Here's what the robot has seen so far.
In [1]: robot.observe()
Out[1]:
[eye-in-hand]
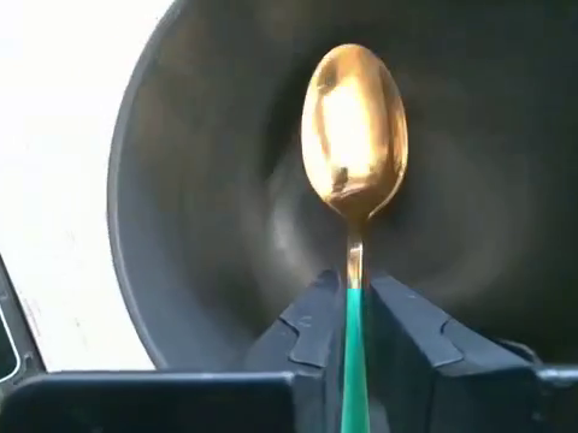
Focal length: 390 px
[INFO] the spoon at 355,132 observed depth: 0.115 m.
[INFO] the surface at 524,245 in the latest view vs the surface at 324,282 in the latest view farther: The surface at 524,245 in the latest view.
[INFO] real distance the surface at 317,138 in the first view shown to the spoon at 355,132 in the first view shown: 0.012 m.
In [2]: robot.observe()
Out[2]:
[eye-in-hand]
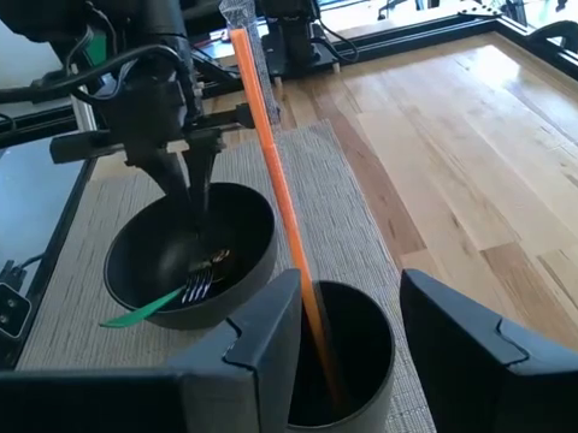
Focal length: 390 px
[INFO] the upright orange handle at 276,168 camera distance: 0.190 m.
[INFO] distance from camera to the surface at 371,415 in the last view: 0.169 m.
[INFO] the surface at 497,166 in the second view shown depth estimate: 0.438 m.
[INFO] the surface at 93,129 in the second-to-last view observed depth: 0.197 m.
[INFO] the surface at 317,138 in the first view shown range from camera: 0.117 m.
